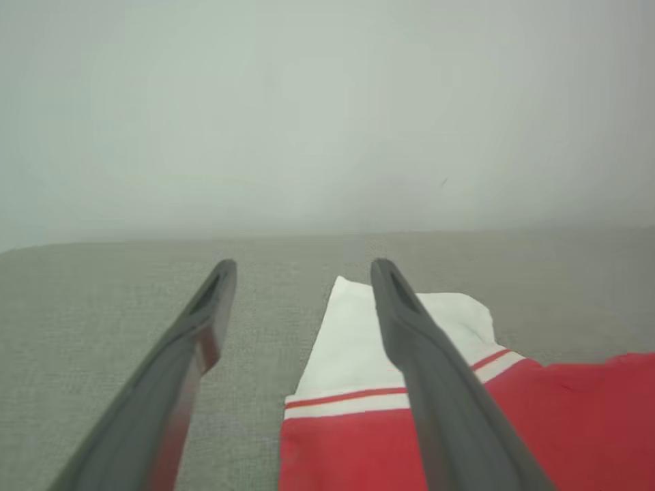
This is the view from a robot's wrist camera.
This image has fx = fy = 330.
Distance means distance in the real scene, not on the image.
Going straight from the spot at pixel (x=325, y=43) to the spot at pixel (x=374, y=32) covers 6.2cm.
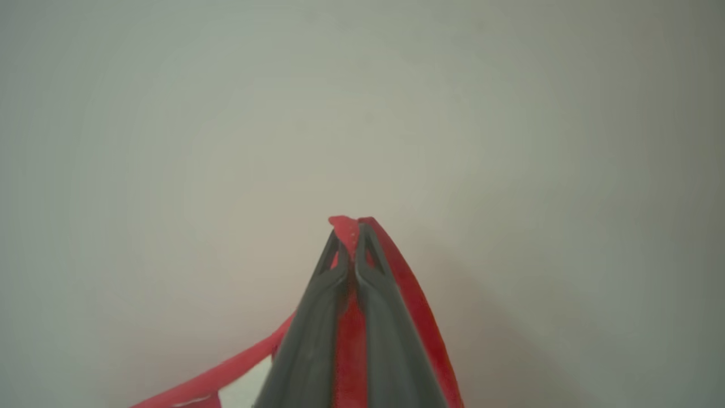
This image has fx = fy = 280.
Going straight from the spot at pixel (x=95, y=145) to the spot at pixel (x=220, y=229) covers 13.8cm.
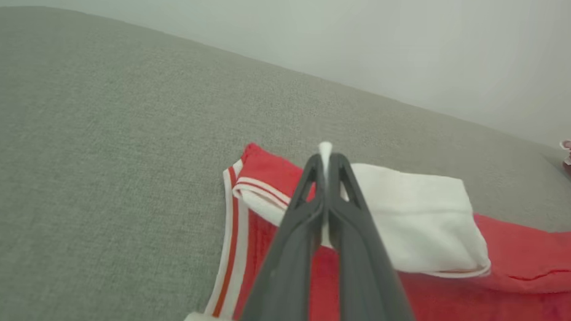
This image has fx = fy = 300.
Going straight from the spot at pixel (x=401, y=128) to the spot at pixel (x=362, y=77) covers 27.6cm.
